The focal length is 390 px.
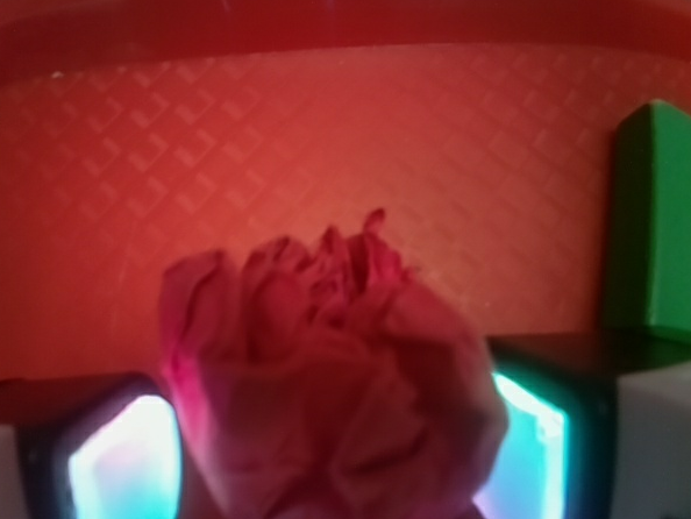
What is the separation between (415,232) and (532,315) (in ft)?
0.10

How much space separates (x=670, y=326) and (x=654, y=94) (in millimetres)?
68

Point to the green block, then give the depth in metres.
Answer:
(657, 226), 0.077 metres

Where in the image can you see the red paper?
(330, 390)

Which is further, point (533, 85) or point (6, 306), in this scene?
point (533, 85)

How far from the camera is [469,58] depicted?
9.7 centimetres

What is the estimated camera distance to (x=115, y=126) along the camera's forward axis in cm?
8.5

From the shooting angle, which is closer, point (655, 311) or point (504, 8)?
point (655, 311)

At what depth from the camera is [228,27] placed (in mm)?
88

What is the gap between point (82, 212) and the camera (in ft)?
0.27

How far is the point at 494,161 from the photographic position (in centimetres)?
9.2

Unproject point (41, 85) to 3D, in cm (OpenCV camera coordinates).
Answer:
(-7.6, -4.4, 8.6)

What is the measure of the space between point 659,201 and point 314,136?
0.245 feet

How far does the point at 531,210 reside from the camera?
90 mm

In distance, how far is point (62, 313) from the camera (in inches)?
3.00

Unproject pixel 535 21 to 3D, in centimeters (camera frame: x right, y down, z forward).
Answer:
(4.9, -6.1, 9.7)

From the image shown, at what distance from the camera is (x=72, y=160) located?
0.08 metres

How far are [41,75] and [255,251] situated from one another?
2.85 inches
